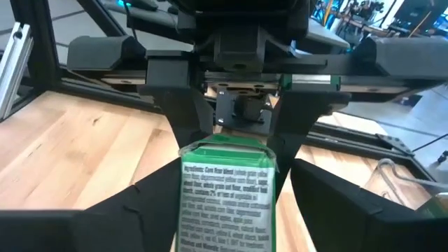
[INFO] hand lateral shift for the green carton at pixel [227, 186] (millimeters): 8 left
